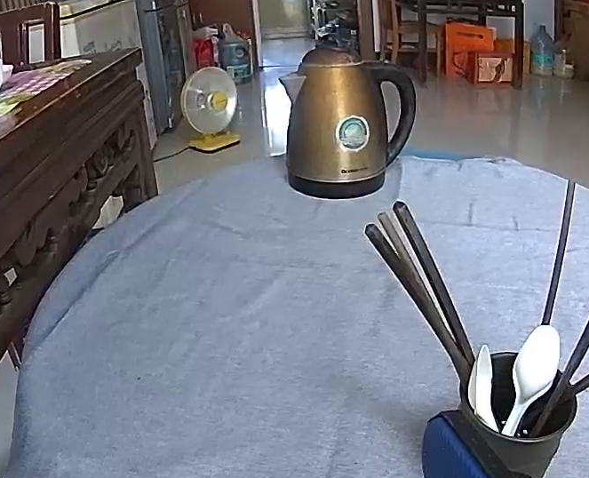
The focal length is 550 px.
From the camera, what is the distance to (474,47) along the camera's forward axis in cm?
396.4

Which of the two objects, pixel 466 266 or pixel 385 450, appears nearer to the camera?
pixel 385 450

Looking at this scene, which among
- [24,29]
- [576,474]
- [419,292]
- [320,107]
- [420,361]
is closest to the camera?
[419,292]

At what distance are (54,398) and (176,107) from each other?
9.797 ft

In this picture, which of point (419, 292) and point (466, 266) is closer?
point (419, 292)

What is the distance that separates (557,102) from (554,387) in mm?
3893

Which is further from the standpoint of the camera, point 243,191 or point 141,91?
point 141,91

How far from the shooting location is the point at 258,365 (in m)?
0.487

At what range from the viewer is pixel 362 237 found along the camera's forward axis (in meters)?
0.694

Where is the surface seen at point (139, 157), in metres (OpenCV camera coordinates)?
(-0.306, -0.165, 1.051)

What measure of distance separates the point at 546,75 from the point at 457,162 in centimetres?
415.2

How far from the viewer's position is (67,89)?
714 millimetres

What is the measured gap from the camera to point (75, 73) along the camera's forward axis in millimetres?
820

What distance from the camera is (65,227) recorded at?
0.681 metres

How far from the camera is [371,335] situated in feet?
1.710

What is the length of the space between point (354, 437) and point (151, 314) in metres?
0.260

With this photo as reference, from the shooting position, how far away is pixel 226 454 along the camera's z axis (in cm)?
39.3

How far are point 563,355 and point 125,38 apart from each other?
2330 mm

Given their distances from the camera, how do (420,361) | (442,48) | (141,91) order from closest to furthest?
(420,361) → (141,91) → (442,48)

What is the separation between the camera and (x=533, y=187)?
0.820m

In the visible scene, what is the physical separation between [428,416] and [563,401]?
0.140 metres

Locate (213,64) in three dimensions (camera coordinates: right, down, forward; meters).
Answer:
(-0.621, -1.420, 4.232)

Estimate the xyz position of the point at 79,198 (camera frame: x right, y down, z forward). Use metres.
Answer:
(-0.322, -0.063, 0.776)
